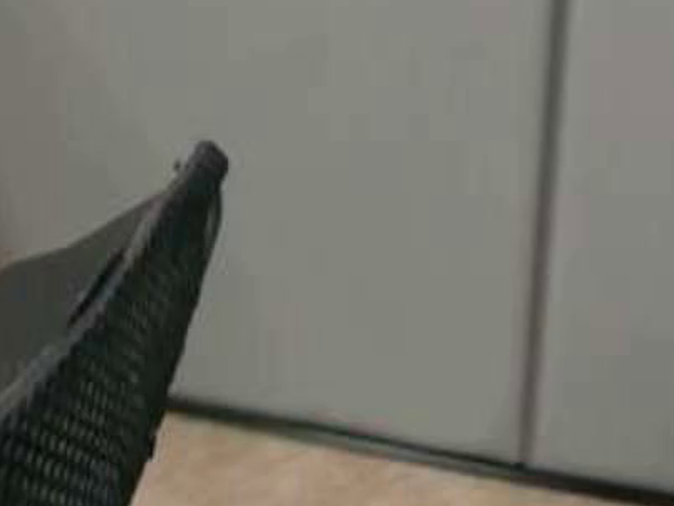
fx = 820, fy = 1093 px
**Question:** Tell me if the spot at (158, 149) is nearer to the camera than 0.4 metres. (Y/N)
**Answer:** N.

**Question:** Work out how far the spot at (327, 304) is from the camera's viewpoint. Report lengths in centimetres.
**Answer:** 75.7 centimetres.

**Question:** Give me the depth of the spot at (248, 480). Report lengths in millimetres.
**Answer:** 781 millimetres.

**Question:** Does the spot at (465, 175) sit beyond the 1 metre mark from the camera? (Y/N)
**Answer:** N.

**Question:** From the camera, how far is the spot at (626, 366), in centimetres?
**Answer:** 68.6 centimetres.

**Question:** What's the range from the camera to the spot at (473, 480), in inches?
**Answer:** 30.0 inches.

